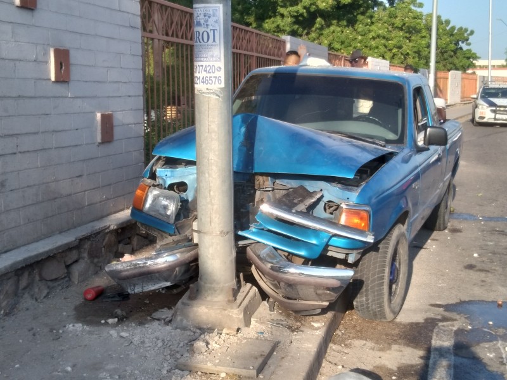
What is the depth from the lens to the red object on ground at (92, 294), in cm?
503.1
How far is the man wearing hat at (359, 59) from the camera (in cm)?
995.3
